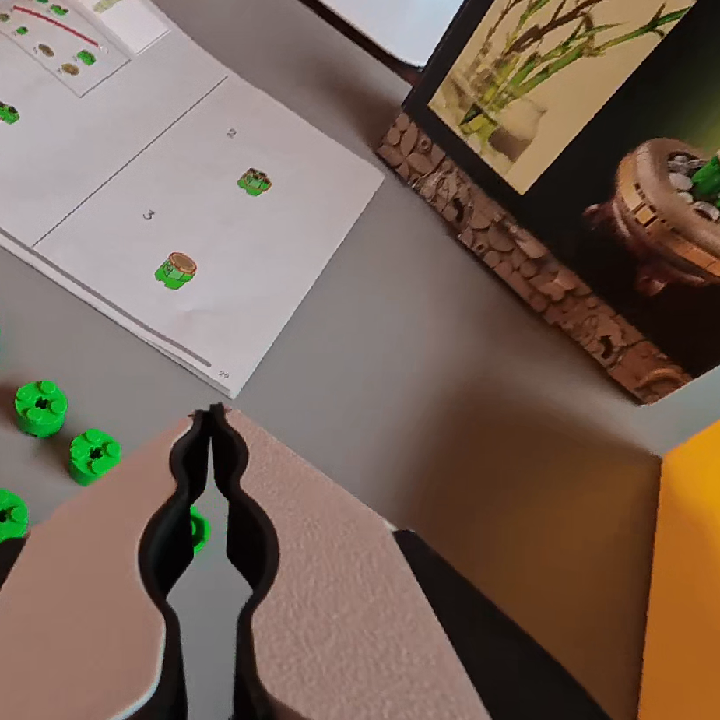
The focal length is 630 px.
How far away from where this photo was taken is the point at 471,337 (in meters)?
0.319

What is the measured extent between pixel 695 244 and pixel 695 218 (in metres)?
0.011

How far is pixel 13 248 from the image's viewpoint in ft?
0.730

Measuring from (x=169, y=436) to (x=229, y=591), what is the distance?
95 millimetres

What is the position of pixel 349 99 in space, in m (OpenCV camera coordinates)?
(-0.012, -0.139, 0.386)

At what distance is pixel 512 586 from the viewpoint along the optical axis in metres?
0.247

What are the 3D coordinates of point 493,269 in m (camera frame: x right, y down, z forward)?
(0.062, -0.041, 0.352)

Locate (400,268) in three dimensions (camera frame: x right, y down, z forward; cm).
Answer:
(1.5, -4.0, 32.4)

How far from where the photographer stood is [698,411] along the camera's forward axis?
0.372 meters

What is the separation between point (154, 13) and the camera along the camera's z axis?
337mm

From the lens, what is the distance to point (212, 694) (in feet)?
0.550

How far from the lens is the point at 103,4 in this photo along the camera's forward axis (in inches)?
12.48

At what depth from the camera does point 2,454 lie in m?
0.176

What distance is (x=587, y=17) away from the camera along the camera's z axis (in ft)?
0.980
